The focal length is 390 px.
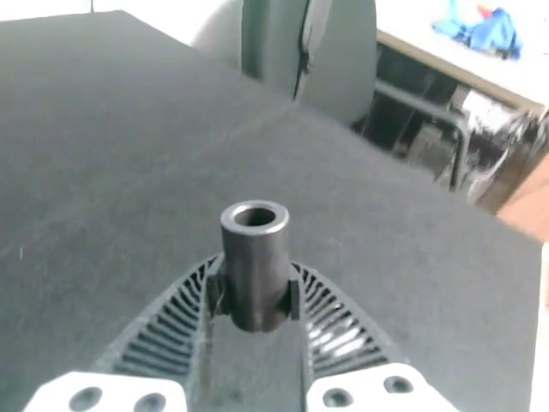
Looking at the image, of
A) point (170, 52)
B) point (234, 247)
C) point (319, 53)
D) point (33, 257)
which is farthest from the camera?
point (319, 53)

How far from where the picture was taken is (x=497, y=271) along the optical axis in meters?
0.325

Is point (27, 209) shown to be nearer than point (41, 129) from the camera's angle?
Yes

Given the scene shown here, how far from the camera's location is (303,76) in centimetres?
83.4

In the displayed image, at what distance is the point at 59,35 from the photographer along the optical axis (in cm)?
42.1

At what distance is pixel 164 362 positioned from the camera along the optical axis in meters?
0.085

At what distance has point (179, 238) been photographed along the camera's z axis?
0.863ft

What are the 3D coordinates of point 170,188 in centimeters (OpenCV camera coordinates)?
(-7.6, -0.9, 29.5)

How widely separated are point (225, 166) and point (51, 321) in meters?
0.176

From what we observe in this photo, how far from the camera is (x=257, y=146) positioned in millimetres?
367

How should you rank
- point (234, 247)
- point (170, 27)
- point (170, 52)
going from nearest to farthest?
point (234, 247), point (170, 52), point (170, 27)

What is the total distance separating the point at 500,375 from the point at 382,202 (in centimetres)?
15.8

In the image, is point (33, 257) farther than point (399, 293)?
No

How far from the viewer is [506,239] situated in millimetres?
362

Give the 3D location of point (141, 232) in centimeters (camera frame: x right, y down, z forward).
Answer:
(-8.6, 2.1, 25.9)

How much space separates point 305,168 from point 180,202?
12.7 centimetres

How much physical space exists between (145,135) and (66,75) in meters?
0.109

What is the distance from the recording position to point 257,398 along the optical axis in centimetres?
20.2

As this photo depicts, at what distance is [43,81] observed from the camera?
0.351 meters

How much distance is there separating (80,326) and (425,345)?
20.7 centimetres

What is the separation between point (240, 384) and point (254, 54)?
24.34 inches

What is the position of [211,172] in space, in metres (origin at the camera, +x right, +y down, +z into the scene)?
(-0.049, -0.023, 0.321)

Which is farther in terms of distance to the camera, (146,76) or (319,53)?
(319,53)
